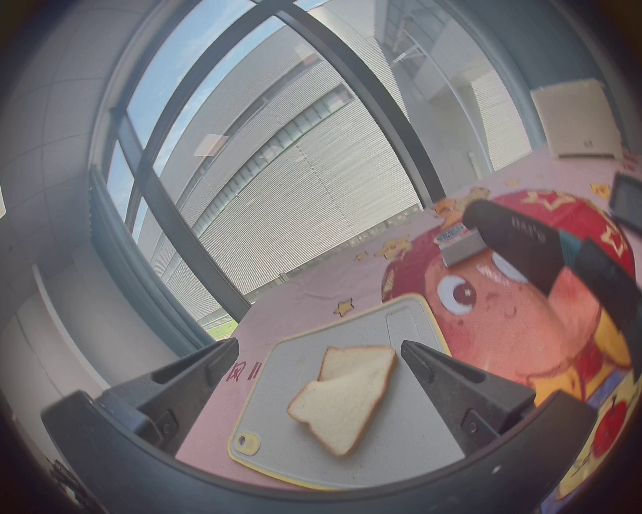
distance camera the spot at (343, 139)
1: 70.4 cm 2: 244.6 cm 3: 131.2 cm
1
Which is closest to the camera between the spot at (327, 398) and the spot at (219, 167)?
1: the spot at (219, 167) 2: the spot at (327, 398)
2
What depth does the camera see the spot at (446, 312) at?
1: 5.1 cm 2: 15.4 cm 3: 8.8 cm
2
depth of the spot at (262, 361)
1: 27.2 cm 2: 9.3 cm 3: 19.0 cm 4: 13.3 cm
1
